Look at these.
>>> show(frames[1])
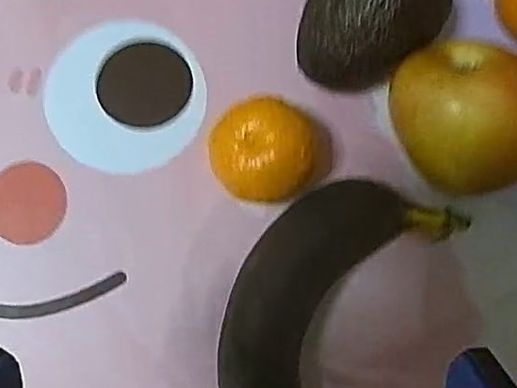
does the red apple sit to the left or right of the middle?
Right

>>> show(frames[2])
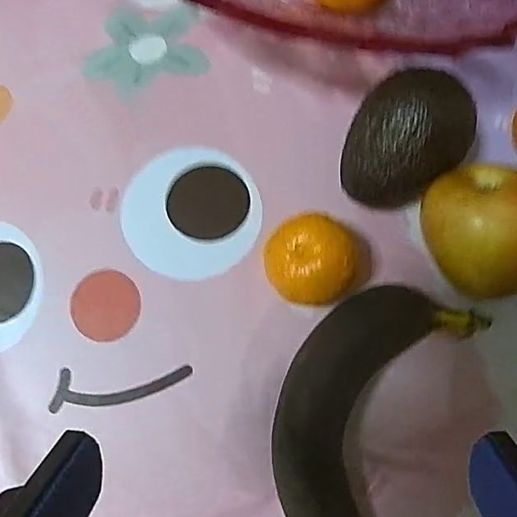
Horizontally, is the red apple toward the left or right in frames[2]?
Right

